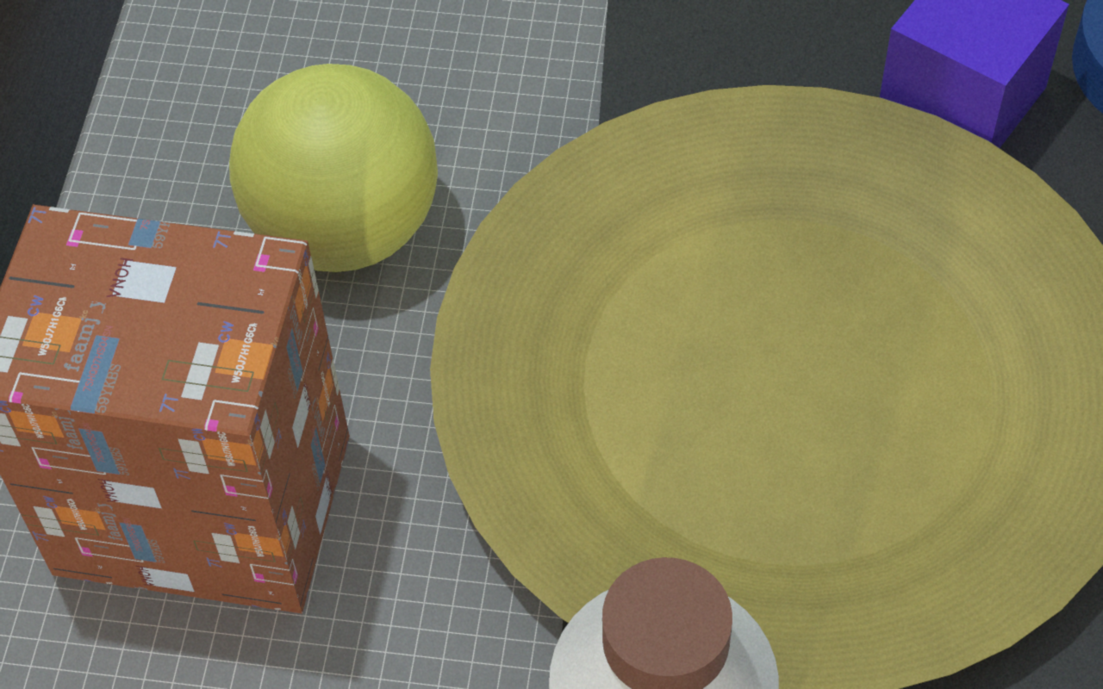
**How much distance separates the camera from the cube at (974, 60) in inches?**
25.9

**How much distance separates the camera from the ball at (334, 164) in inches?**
24.5

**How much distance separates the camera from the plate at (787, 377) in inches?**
25.1

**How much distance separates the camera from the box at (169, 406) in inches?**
20.5

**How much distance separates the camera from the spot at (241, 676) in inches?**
23.4

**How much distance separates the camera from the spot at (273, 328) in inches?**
21.0

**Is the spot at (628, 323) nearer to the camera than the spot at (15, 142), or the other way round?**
spot at (628, 323)

